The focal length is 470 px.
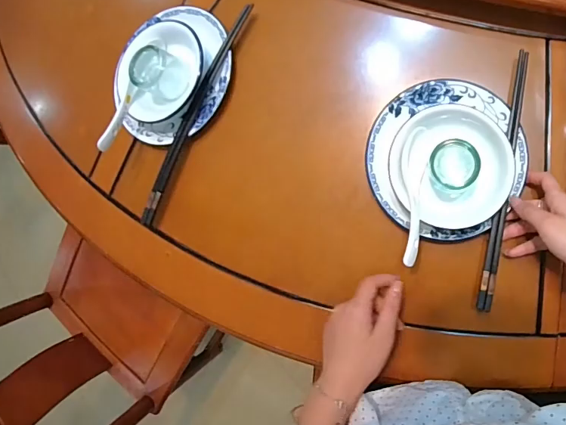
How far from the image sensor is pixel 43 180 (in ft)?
2.115

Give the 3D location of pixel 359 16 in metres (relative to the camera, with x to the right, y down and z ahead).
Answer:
(0.073, -0.217, 0.480)

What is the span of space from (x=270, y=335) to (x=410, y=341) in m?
0.162

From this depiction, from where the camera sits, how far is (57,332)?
3.296 feet

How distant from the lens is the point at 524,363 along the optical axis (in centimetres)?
43.5

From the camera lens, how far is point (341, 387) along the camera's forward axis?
0.388 metres

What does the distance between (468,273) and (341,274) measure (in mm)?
136

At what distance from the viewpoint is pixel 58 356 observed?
0.949 m

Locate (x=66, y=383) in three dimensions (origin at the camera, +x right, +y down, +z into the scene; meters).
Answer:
(-0.507, 0.352, 0.898)

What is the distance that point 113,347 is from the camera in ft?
3.292

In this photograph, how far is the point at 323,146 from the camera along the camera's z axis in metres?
0.491

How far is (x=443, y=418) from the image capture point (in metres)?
0.373

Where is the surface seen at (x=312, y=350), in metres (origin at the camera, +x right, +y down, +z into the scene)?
(0.028, 0.157, 0.521)

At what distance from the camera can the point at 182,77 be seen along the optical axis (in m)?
0.522
